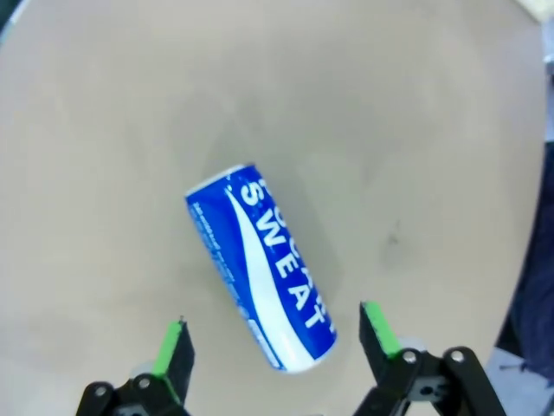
The camera is separated from the blue can by 6.9 in.
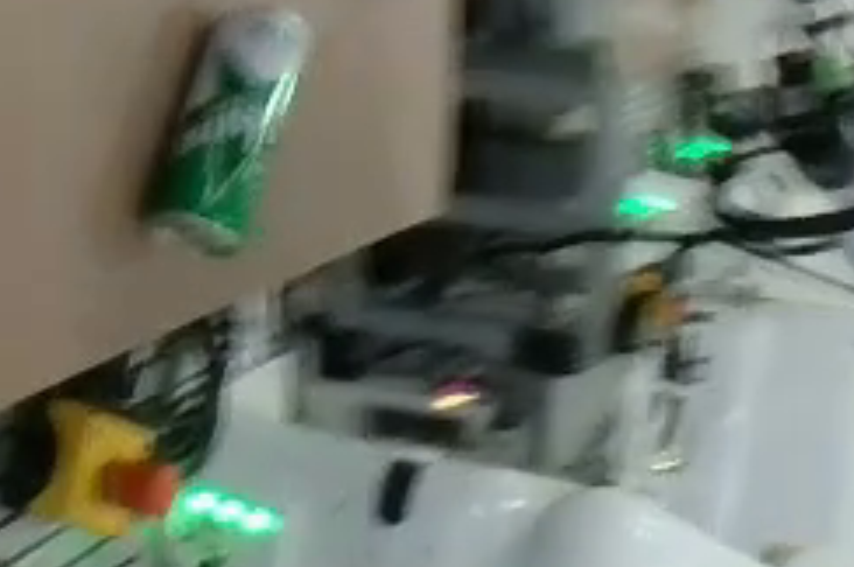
The camera is separated from the green can by 26.0 in.
